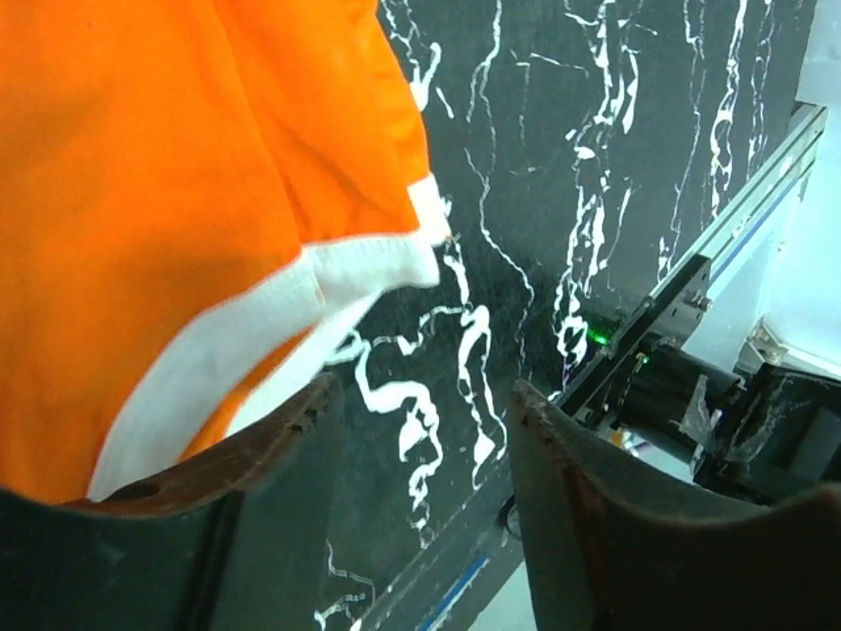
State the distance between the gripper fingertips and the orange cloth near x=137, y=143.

85 millimetres.

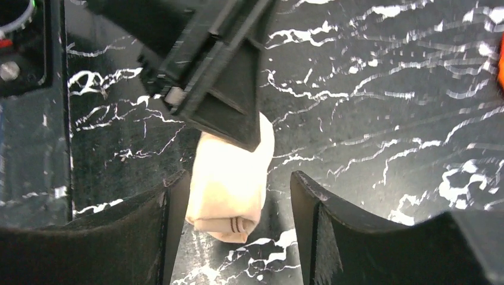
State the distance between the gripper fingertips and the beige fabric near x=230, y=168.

29 millimetres.

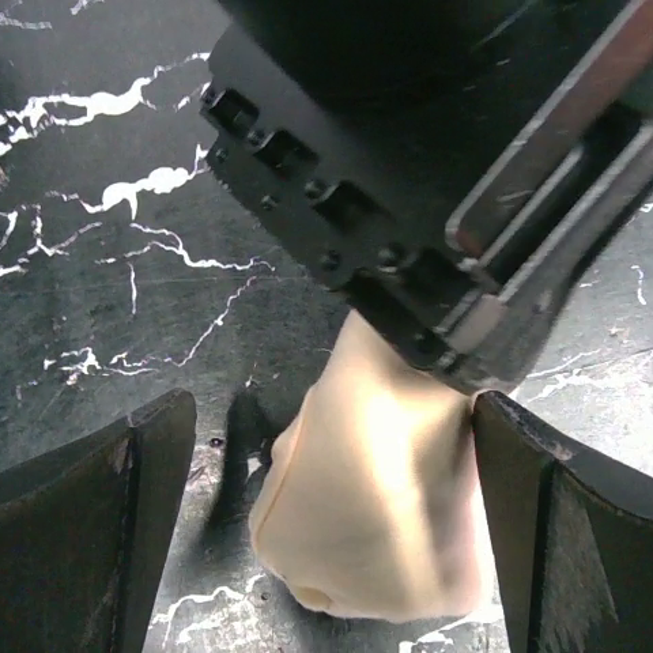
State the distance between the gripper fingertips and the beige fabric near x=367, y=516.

30 millimetres.

